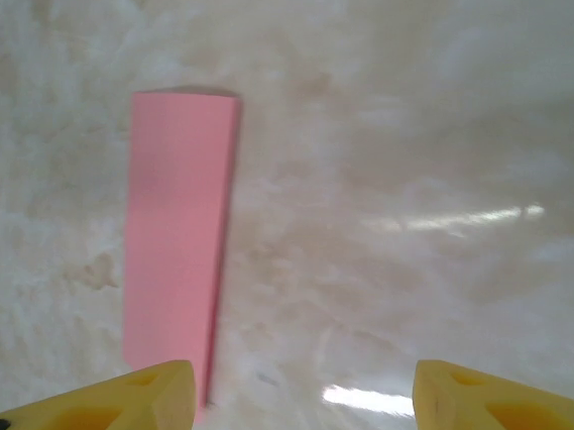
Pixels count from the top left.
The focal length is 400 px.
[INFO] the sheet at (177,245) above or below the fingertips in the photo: above
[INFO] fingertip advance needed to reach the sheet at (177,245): 14 centimetres
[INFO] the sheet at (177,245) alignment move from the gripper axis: left 8 centimetres, then down 4 centimetres
